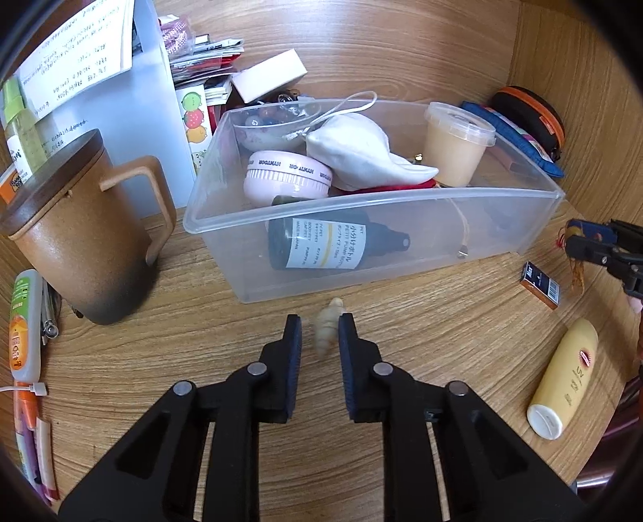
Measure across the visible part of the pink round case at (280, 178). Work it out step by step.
Real size ≈ 5.6 cm
Edges: (244, 178), (332, 178)
Size in pixels = 332 − 244 = 88 px
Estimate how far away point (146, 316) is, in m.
0.139
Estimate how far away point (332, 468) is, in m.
0.090
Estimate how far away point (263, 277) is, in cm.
13.1
